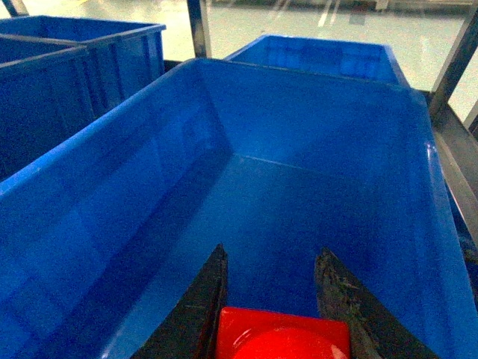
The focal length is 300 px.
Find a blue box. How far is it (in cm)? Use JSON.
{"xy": [369, 61], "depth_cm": 77.1}
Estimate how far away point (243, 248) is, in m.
0.390
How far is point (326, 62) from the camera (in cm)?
80.2
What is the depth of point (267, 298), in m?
0.335
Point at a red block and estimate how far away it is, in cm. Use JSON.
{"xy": [251, 334], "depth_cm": 6.9}
